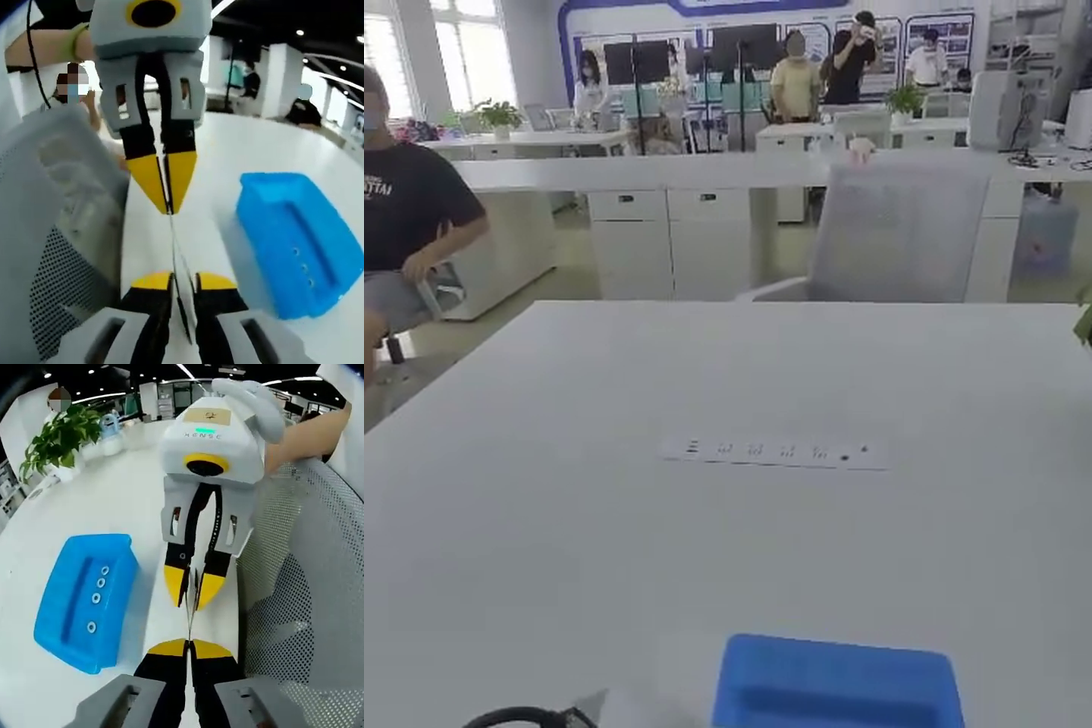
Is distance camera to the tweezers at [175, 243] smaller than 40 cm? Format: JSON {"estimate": true}
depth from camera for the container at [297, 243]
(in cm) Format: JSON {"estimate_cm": 15.5}
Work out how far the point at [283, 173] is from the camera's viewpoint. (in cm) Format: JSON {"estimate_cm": 19.0}
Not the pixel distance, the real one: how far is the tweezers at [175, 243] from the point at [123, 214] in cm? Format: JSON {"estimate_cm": 9.0}
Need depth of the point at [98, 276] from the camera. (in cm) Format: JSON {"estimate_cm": 12.5}
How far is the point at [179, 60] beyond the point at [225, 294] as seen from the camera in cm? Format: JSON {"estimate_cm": 2.8}
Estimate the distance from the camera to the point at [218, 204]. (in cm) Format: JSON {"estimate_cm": 21.3}
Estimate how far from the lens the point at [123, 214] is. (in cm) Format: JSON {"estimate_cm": 21.1}
